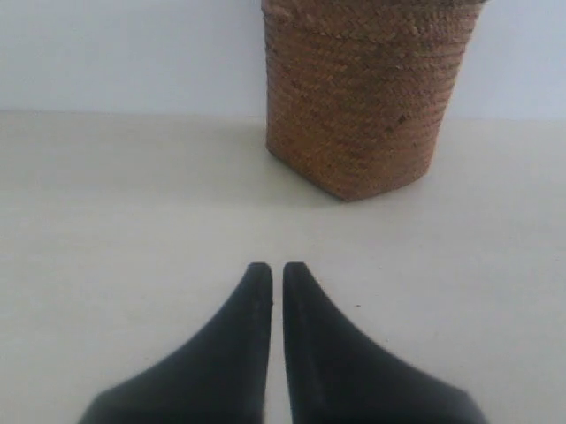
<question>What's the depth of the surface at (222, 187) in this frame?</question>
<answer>Around 50.4 centimeters.</answer>
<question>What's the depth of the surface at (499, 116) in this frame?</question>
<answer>Around 72.8 centimeters.</answer>
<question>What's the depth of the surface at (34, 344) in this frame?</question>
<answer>Around 31.7 centimeters.</answer>
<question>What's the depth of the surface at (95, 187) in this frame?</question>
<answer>Around 48.3 centimeters.</answer>
